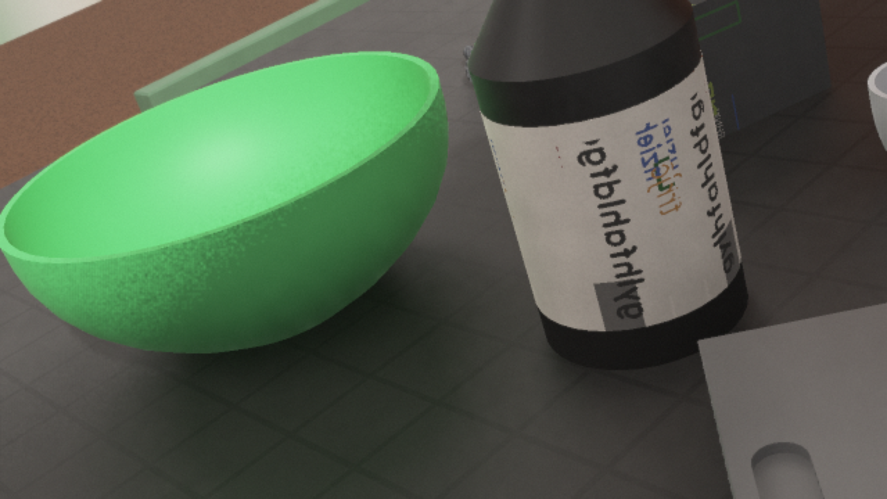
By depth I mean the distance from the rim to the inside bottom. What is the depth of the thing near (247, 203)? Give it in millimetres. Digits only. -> 64
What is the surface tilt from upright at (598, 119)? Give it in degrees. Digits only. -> 1
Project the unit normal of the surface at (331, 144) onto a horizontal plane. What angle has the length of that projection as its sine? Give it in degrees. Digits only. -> 55
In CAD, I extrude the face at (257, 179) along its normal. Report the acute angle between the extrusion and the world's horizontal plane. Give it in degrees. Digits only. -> 40
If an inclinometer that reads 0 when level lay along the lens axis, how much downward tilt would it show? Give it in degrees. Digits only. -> 26
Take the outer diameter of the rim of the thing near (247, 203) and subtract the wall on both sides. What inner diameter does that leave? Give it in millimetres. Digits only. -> 172
